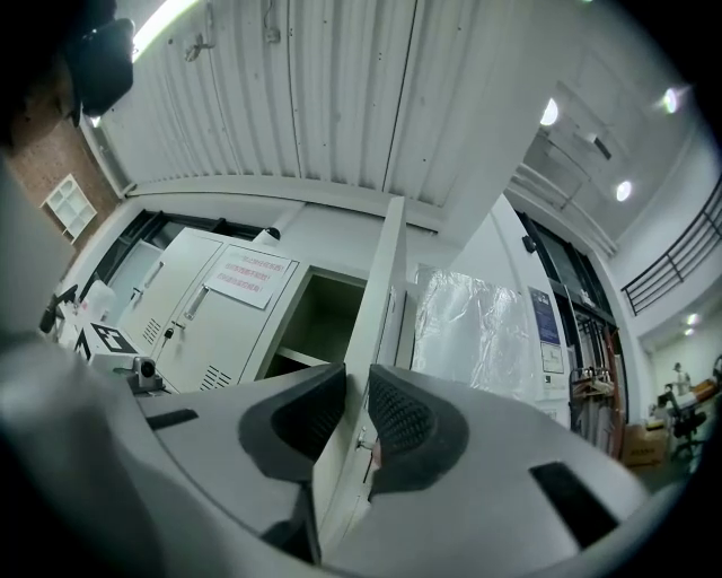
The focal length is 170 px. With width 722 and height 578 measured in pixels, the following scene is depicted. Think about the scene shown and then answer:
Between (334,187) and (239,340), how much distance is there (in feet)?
4.342

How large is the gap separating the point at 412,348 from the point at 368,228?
40.69 inches

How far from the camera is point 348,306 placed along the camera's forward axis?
59.9cm

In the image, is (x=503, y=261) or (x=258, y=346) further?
(x=503, y=261)

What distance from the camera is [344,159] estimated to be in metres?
1.141

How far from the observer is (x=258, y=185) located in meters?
1.309

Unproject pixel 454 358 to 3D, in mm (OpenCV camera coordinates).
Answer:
(230, 180, 361)

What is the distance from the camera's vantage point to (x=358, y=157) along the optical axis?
109.5 centimetres

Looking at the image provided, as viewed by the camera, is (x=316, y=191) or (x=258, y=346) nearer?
(x=258, y=346)

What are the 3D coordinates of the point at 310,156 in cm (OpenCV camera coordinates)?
(-38.3, -102.2, 116.0)

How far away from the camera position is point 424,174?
3.539 feet

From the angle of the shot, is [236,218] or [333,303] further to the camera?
[236,218]

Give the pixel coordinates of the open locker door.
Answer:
[382,283]

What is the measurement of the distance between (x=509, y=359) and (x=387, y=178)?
1322 millimetres

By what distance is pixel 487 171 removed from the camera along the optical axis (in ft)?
2.343

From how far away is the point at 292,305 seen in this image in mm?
390

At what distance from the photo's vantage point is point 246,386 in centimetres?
6.3

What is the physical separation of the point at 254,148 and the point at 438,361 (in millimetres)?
1913
